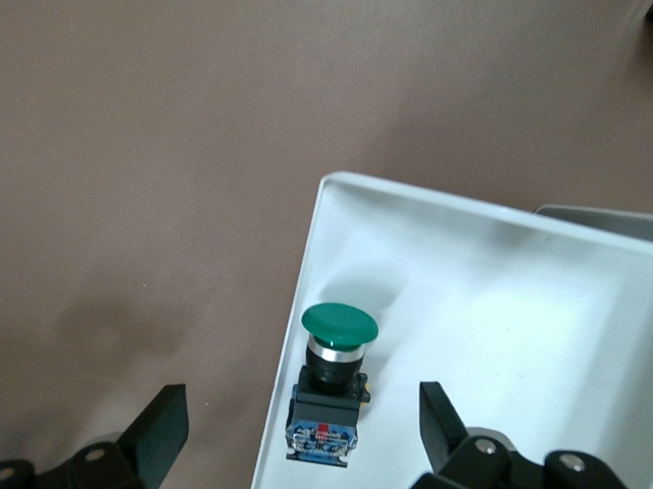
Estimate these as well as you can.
- the button @ (x=332, y=382) along-axis offset from the jaw tips (mm): 18
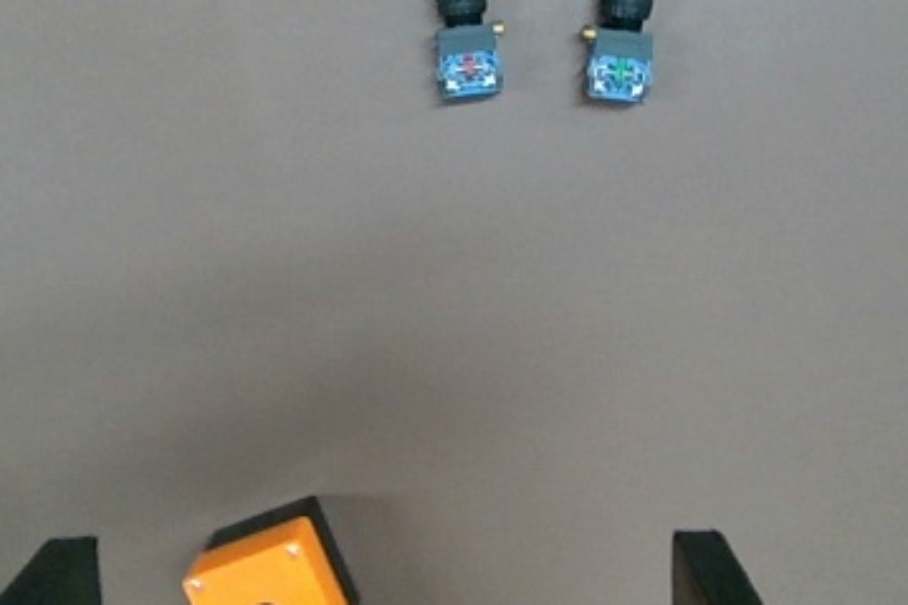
- the orange box @ (x=271, y=601) along-axis offset from the jaw tips (mm): 361
